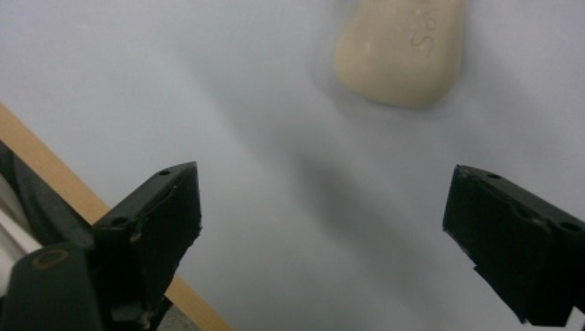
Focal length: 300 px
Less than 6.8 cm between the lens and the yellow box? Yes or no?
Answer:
Not in this picture.
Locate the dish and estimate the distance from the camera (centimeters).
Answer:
No dish in this image.
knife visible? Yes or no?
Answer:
No.
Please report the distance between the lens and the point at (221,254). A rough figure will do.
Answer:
17 cm.
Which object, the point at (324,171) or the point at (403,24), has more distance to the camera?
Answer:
The point at (324,171).
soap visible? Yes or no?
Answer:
Yes.
